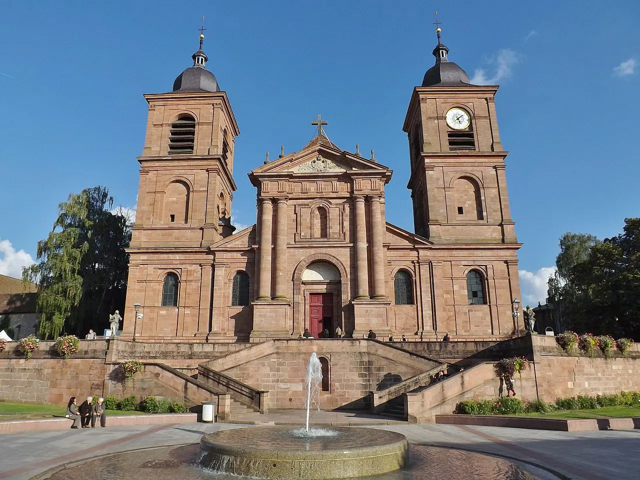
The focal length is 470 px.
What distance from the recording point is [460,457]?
11461 mm

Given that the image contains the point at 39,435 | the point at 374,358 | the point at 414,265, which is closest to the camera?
the point at 39,435

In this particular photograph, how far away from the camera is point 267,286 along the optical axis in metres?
32.0

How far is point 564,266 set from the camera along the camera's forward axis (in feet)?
169

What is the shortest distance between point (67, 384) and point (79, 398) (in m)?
1.26

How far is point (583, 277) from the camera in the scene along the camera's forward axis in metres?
37.2

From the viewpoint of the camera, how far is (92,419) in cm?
1711

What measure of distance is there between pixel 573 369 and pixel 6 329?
48.2 meters

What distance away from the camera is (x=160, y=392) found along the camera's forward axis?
862 inches

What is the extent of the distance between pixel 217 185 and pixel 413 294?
57.6 ft

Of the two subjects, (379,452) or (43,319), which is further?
(43,319)

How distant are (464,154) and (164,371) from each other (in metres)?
27.1

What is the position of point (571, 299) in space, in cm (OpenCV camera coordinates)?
(2493, 592, 4616)

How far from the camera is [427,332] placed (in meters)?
32.0

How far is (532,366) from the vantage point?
74.4 feet

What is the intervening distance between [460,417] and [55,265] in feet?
113

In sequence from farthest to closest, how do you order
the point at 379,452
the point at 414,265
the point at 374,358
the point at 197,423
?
1. the point at 414,265
2. the point at 374,358
3. the point at 197,423
4. the point at 379,452

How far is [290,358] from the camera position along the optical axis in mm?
25156

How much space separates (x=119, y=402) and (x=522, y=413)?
61.2 ft

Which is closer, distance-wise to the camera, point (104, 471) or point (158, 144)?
point (104, 471)

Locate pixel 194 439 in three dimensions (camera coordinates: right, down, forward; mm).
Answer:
(-3917, 6232, 14578)

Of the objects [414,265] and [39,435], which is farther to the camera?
[414,265]

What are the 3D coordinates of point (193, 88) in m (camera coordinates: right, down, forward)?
(-10.97, -13.13, 40.34)
